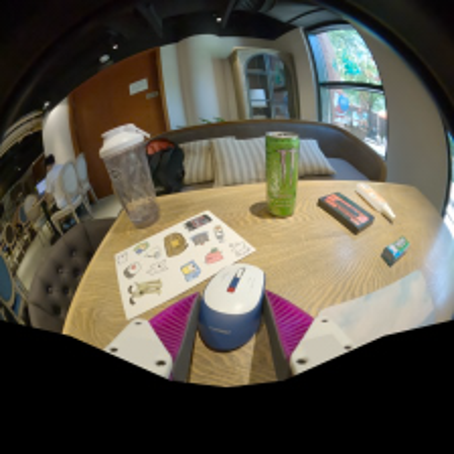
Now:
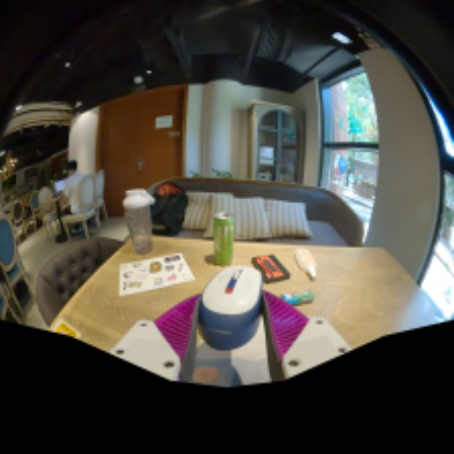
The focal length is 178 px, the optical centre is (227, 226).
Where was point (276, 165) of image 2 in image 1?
[270, 106]
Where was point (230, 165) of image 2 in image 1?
[218, 112]
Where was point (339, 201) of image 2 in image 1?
[351, 137]
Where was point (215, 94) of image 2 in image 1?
[191, 49]
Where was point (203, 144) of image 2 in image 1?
[186, 98]
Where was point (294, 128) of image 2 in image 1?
[283, 71]
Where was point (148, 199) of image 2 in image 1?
[140, 135]
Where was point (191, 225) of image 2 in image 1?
[194, 179]
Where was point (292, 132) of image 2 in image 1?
[279, 76]
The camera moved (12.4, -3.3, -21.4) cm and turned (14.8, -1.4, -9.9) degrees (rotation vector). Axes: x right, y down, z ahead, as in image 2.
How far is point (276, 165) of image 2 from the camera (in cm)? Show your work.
In image 1: (270, 106)
Lens distortion: too large to triangulate
Depth ≈ 244.5 cm
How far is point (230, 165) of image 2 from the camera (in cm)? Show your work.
In image 1: (218, 112)
Lens distortion: too large to triangulate
Depth ≈ 277.2 cm
